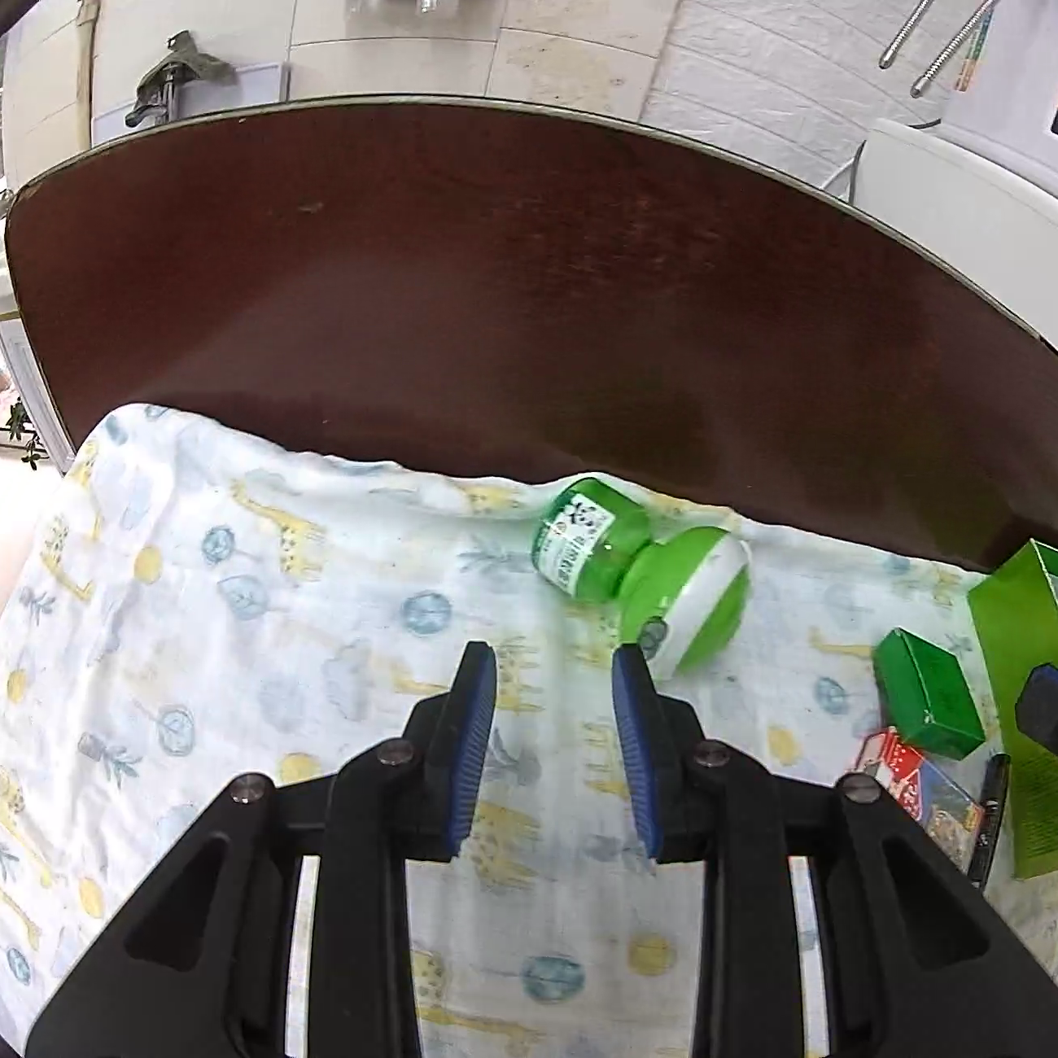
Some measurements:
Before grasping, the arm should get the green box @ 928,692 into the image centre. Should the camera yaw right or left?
Right

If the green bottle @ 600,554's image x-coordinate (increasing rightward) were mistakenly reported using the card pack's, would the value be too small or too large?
Too large

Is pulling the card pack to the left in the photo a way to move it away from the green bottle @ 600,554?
No

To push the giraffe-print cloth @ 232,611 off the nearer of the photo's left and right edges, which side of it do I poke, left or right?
Right

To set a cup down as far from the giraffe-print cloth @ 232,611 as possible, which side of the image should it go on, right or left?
Right

